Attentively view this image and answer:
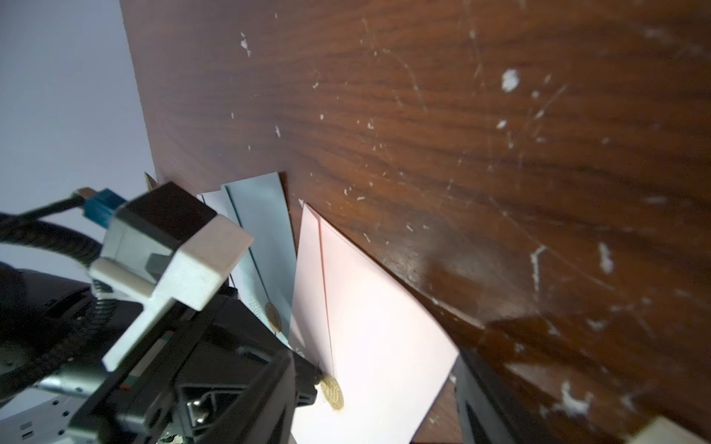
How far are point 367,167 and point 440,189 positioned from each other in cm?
3.7

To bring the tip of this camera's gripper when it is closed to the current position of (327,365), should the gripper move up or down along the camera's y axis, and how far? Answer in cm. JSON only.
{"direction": "down", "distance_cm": 3.4}

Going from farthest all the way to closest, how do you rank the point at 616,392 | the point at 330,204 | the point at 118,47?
the point at 118,47 > the point at 330,204 > the point at 616,392

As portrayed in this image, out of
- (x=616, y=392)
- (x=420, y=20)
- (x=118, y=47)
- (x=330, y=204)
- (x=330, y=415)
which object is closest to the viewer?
(x=616, y=392)

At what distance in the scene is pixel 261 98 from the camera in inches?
6.75

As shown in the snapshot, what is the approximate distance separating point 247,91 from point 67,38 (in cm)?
56.0

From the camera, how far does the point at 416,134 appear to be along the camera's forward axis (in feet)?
0.32

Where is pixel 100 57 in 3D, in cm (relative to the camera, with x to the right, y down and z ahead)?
(-50.3, -29.3, 47.5)

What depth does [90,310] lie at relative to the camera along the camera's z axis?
147 mm

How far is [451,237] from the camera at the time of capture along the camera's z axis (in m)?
0.09

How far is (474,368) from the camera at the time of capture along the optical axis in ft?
0.27

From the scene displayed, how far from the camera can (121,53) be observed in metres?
0.49

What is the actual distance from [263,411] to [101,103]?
696 mm

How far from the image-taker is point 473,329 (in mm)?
90

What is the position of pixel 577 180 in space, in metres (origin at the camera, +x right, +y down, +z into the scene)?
(0.057, -0.010, 0.066)

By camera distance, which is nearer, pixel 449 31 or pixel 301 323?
pixel 449 31

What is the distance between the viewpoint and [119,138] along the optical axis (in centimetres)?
51.8

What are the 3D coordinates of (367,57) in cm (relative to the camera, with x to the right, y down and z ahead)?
(0.2, -6.6, 10.8)

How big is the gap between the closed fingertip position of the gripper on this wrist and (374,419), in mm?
62

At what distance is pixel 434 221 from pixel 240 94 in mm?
181

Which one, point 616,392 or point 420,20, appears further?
point 420,20

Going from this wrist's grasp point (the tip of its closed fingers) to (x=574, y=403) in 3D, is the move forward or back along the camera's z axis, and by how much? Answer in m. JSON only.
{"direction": "back", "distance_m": 0.023}

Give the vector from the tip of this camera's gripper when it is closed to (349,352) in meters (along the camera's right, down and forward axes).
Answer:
(-0.008, 0.018, 0.045)

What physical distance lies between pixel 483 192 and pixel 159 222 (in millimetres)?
130

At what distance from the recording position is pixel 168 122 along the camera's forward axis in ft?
1.16

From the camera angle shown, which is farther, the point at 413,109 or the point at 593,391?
the point at 413,109

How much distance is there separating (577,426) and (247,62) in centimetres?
24.4
